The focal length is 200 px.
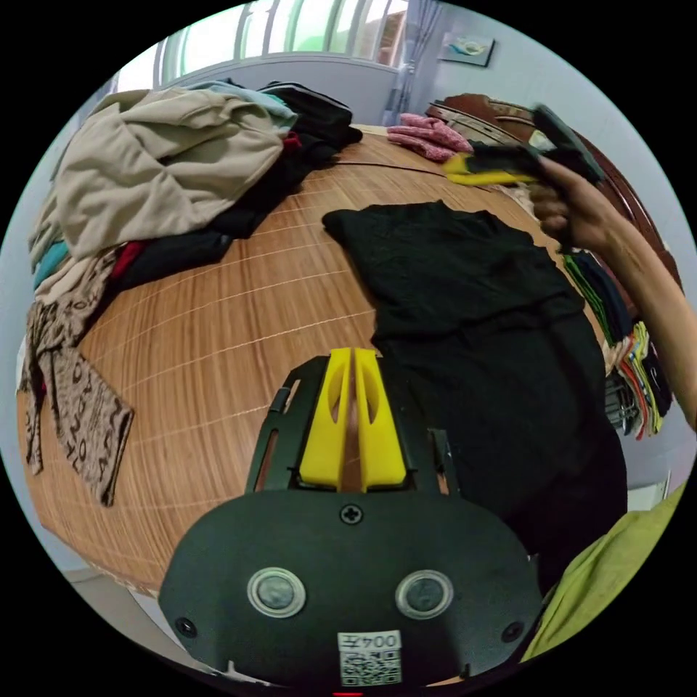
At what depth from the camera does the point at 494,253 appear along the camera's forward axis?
33.6 centimetres

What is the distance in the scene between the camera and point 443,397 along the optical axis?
20.7 cm

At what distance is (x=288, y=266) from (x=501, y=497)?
407mm

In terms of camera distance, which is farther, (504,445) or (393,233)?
(393,233)

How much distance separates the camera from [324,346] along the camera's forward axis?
222mm

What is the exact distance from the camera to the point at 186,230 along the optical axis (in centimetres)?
21.8

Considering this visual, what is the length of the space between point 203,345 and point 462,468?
1.049 feet

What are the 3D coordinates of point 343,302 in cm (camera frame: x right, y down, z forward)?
(-1.0, -6.5, 25.0)

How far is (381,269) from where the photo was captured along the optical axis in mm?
260

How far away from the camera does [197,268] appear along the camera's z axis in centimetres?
24.5

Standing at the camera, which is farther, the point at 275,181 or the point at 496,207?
the point at 496,207

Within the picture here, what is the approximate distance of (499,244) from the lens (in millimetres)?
359

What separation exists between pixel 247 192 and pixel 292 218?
3.86 inches

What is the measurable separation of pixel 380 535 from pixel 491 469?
0.224 meters

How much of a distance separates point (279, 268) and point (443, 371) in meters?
0.250

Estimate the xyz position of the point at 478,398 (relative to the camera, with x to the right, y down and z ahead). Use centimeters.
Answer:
(15.0, 5.1, 21.1)

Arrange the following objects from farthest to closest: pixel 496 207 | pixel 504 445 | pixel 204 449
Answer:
pixel 496 207
pixel 504 445
pixel 204 449

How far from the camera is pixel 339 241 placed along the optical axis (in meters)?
0.299

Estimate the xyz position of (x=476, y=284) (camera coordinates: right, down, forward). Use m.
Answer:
(0.198, -0.111, 0.275)

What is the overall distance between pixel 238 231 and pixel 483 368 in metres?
0.415

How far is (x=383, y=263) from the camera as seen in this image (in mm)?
266

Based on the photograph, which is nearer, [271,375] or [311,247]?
[271,375]

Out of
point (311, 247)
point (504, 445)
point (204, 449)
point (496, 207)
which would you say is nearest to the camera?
point (204, 449)
